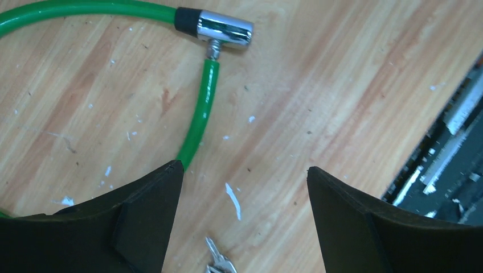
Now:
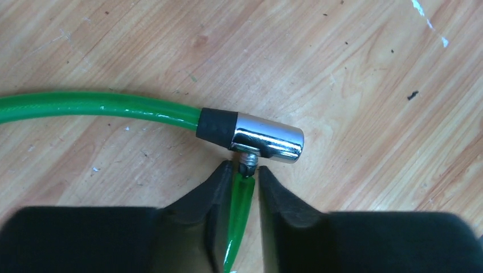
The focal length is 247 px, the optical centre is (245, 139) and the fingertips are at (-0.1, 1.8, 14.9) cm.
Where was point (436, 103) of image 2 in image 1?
out of view
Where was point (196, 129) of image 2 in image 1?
[174, 22]
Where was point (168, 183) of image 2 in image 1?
[164, 67]
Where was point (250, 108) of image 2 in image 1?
[213, 6]
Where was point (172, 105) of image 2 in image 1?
[157, 6]
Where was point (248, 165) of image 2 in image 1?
[213, 48]
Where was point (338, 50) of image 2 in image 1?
out of view
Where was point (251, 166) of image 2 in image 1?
[216, 49]
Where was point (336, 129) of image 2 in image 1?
[289, 10]
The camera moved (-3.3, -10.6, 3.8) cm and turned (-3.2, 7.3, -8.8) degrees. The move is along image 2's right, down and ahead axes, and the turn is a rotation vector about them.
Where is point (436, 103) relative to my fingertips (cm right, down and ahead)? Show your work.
Match in image 1: out of view, so can't triangulate
Depth by eye: about 17.3 cm
Right of the camera = (x - centre x) * depth / focal length = (436 - 245) * 17.3 / 247 = 13.4 cm
Down from the camera = (y - centre y) * depth / focal length = (103 - 139) * 17.3 / 247 = -2.5 cm
From the fingertips = (right, down, depth) - fingertips = (13.4, -2.5, 17.3) - (-0.1, 1.8, 14.9) = (13.5, -4.3, 2.4) cm
Would closing now pinch that exact spot? no
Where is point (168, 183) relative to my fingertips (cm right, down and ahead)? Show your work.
Match in image 1: (164, 67)
Lens distortion: small
With the camera's turn undone = (164, 67) rotated by (3.2, -7.3, 8.8) degrees = (140, 33)
Parallax in y = 33 - 183 = -150 px
Pixels from centre = 33 - 139 = -106 px
Depth = (focal length * move down - pixels from centre * move ahead) / parallax = (247 * (-10.6) - (-106) * 3.8) / (-150) = (-2618.2 - (-402.8)) / (-150) = -2215.4 / (-150) = 14.8 cm
Right of the camera = (x - centre x) * depth / focal length = (168 - 245) * 14.8 / 247 = -4.6 cm
Down from the camera = (y - centre y) * depth / focal length = (183 - 139) * 14.8 / 247 = 2.6 cm
From the fingertips = (right, down, depth) - fingertips = (-4.6, 2.6, 14.8) - (-0.1, 1.8, 14.9) = (-4.5, 0.8, -0.1) cm
Would closing now pinch that exact spot? maybe
